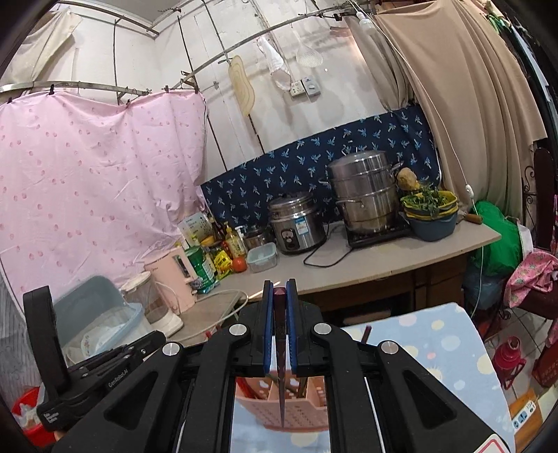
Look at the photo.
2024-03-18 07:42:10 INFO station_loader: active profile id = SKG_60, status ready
> Depth estimate for the pink holder at (307, 408), please. In centimeters, please. Just the number.
24.1
> Distance of the spot at pixel (358, 103) from the lens, in centimeters? Just the number.
105.5
> Compute the depth of the spot at pixel (429, 329) in camera coordinates. In centimeters, please. Just the number.
38.3
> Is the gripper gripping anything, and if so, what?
A thin, dark upright stick, it seems
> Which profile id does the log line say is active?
The active profile id is SKG_60.
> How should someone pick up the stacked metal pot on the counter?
Make sure it isn't hot, then lift it level with both hands by its side handles.
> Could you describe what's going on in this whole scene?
A robot gripper reaches into a cluttered kitchen area, seen at a tilt. A counter holds metal pots, a basket of produce and a cluster of bottles and containers, with a dark blue patterned covering on the wall behind it. Pink and beige cloths hang around the room, and a pale pink box stands on a light spotted surface in front of the gripper.
